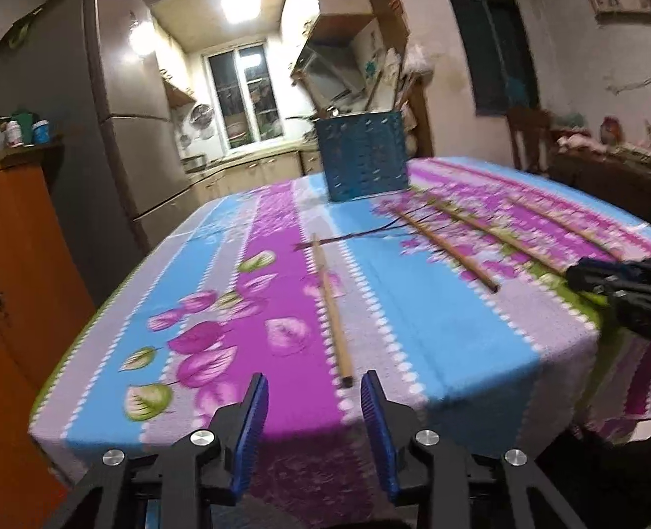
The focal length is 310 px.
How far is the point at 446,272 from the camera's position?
0.240 metres

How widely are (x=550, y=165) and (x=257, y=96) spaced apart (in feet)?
10.921

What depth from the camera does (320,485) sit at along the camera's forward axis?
0.457 feet

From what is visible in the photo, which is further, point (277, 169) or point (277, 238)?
point (277, 169)

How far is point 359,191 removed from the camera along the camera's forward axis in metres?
0.493

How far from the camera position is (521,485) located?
0.153 ft

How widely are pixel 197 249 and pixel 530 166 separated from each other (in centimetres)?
215.7

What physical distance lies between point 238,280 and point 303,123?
3.521 metres

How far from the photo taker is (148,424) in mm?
140

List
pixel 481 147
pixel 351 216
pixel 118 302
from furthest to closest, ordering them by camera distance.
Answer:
pixel 481 147 → pixel 351 216 → pixel 118 302

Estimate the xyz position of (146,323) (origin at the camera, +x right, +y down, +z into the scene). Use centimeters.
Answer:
(-17.1, 5.2, 25.3)

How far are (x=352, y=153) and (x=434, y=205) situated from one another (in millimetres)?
153

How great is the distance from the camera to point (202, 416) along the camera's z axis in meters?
0.144

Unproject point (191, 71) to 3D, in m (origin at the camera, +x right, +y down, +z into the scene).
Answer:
(-1.545, -2.364, 2.882)

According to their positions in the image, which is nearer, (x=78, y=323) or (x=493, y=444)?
(x=493, y=444)

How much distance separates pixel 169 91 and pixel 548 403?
3.086 metres

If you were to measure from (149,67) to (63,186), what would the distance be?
2.119ft

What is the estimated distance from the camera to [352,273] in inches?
10.42

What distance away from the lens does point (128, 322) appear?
261mm

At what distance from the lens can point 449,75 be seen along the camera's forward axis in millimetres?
1453

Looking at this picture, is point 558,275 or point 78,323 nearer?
point 558,275

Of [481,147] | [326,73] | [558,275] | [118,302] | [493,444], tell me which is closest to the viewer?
[493,444]

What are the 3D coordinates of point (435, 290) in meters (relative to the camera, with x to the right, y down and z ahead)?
(0.082, 0.018, 0.219)
